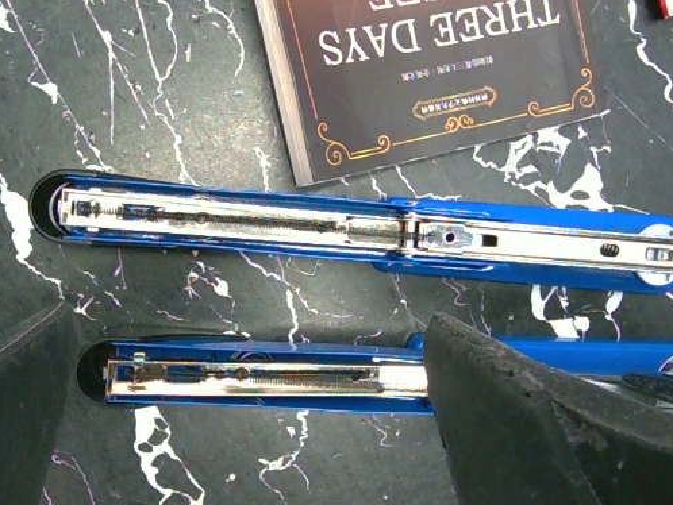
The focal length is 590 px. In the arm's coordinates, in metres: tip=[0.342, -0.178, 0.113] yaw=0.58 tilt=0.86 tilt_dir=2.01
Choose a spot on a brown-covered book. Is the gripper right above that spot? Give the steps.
Brown-covered book: pixel (423, 16)
Spot straight below the gripper: (212, 287)
Error right in the picture ~ 0.085 m
Error up in the picture ~ 0.112 m
Picture right, in the arm's axes = (cos(yaw), sin(yaw)) = (cos(0.58), sin(0.58)) = (0.836, 0.548)
Picture up, in the arm's axes = (-sin(yaw), cos(yaw)) = (-0.548, 0.836)
Move = error right * picture right + error up * picture up = 0.085 * (0.836, 0.548) + 0.112 * (-0.548, 0.836) = (0.010, 0.140) m
New position = tip + move = (0.342, -0.178) + (0.010, 0.140) = (0.352, -0.038) m
Distance to move = sqrt(0.010**2 + 0.140**2) = 0.140 m
Lined up (within 0.02 m)? 0.140 >= 0.02, so no
